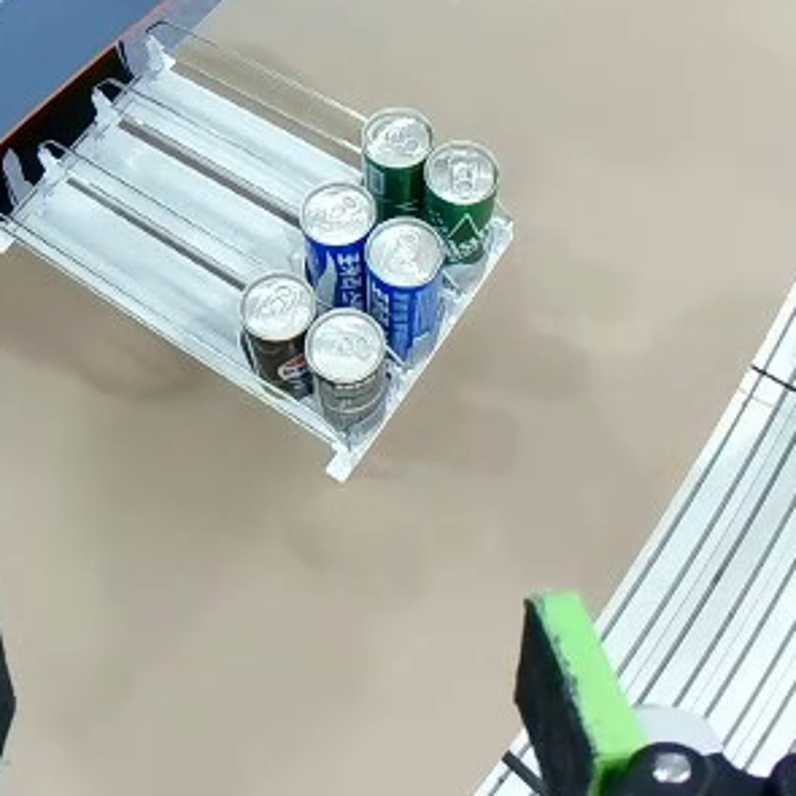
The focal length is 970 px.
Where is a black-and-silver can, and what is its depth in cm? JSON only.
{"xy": [349, 349], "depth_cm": 62.2}
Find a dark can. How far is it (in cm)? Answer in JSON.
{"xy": [276, 308], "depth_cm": 64.1}
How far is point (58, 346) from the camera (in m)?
0.79
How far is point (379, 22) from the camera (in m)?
0.89
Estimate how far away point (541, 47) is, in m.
0.86
